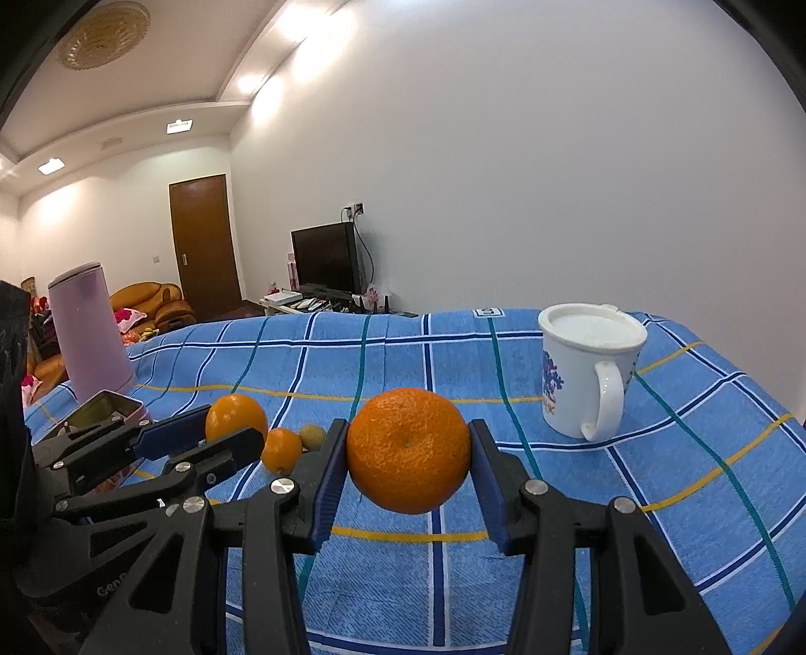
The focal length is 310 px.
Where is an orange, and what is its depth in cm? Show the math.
Pixel: (409, 437)
Endpoints: (346, 446), (470, 455)
Span in the image = √((470 − 346)² + (455 − 446)²) = 124 px
Real span ≈ 4.3 cm
Depth = focal length × real span ÷ span in the image = 310 × 4.3 ÷ 124 = 10.8 cm
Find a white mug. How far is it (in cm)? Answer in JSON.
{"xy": [592, 344], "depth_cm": 19.4}
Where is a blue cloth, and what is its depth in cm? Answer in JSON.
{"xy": [384, 587], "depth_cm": 13.2}
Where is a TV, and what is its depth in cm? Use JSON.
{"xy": [326, 253], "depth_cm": 191.4}
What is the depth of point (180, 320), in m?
2.772
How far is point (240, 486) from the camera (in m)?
0.205
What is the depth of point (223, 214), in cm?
354.2
